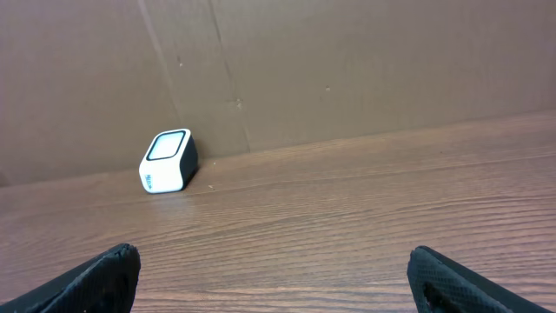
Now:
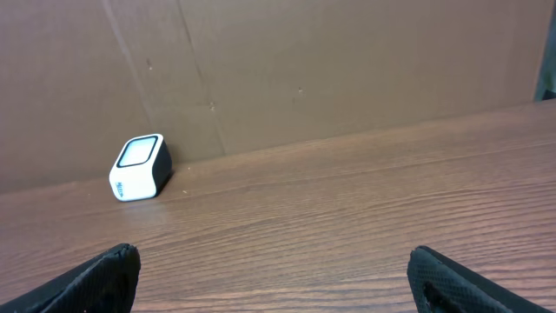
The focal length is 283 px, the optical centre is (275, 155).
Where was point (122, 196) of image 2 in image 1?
[150, 188]
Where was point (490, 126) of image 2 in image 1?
[531, 129]
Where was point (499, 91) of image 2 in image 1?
[544, 92]
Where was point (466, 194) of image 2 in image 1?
[503, 200]
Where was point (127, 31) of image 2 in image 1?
[159, 28]
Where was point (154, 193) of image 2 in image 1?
[181, 186]
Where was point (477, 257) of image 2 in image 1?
[515, 268]
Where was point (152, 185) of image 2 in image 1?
[179, 179]
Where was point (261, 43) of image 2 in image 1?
[289, 41]
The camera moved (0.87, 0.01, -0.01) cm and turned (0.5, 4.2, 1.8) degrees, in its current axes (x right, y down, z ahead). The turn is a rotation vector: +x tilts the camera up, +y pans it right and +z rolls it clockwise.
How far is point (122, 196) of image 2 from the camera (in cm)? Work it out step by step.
Match in image 1: (150, 188)
Lens distortion: small
With the camera's turn undone = (150, 188) rotated by (-0.5, -4.2, -1.8) degrees = (125, 196)
Shift in x = 125 - 122 = 3 px, too small to triangulate
Depth by eye: about 53.9 cm
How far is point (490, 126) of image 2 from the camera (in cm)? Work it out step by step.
Match in image 1: (531, 129)
Lens distortion: small
With the camera's turn undone = (531, 129) rotated by (-0.5, -4.2, -1.8) degrees = (495, 126)
Shift in x = 495 - 490 = 5 px, too small to triangulate
Depth by eye: about 52.1 cm
